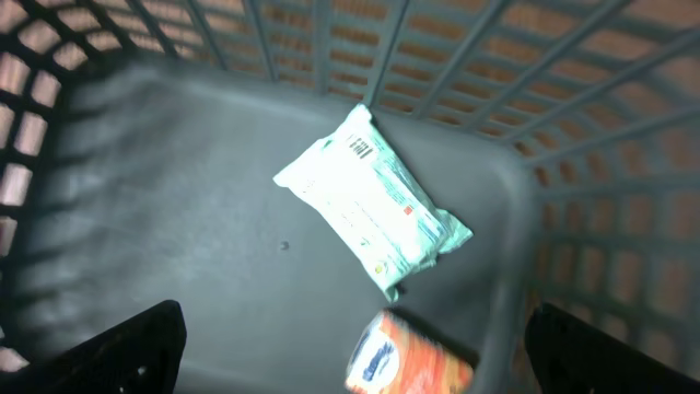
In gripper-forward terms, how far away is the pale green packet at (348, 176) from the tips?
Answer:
approx. 16.0 cm
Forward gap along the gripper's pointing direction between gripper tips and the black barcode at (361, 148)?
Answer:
approx. 17.4 cm
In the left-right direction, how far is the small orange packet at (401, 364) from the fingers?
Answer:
right by 3.4 cm
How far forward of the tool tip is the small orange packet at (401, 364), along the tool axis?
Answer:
approx. 9.6 cm
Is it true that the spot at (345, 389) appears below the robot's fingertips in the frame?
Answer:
yes
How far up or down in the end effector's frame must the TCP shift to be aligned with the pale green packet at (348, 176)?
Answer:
down by 2.5 cm
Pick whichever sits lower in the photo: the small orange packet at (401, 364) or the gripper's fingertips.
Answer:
the small orange packet at (401, 364)
